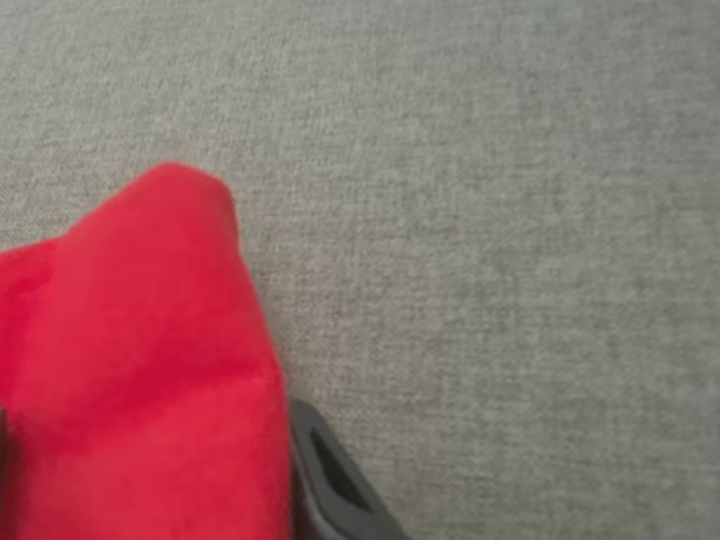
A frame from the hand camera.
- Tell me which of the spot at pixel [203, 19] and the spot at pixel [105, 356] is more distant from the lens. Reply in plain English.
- The spot at pixel [203, 19] lies farther out.
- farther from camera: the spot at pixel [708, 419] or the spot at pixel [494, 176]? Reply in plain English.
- The spot at pixel [494, 176] sits farther back.
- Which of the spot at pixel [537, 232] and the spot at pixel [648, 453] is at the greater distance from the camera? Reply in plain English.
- The spot at pixel [537, 232].
